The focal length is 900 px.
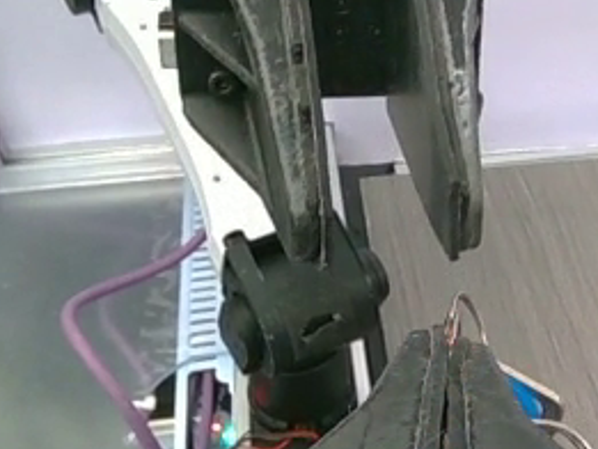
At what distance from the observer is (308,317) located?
1.570 feet

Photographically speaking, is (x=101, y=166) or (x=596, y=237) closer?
(x=596, y=237)

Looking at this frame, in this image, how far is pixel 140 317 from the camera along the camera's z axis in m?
0.662

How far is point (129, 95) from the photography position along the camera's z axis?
2.580 ft

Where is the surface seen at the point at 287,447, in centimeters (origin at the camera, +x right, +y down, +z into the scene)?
(-0.6, 13.8, 56.0)

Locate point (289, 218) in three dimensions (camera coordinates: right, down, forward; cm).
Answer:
(-0.1, -0.1, 17.6)

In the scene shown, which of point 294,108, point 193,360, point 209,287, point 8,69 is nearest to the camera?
point 294,108

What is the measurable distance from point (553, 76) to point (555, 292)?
0.785 ft

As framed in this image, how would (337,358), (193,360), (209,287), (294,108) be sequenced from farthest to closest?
1. (209,287)
2. (193,360)
3. (337,358)
4. (294,108)

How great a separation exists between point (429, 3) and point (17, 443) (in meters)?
0.487

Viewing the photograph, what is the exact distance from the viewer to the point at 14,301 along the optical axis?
2.260 feet

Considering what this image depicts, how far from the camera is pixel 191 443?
0.578 metres

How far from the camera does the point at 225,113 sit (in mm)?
228

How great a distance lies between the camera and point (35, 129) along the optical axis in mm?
807

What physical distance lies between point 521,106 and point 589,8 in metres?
0.111

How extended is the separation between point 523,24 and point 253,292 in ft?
1.347

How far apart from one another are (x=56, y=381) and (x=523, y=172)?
15.85 inches

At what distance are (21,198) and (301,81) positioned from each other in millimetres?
639

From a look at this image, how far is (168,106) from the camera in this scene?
1.742ft

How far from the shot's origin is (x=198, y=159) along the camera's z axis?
51.7 centimetres

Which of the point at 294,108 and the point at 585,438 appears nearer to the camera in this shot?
the point at 294,108

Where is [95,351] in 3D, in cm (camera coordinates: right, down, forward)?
(-13.6, 8.7, 64.1)

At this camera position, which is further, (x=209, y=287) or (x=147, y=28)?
(x=209, y=287)
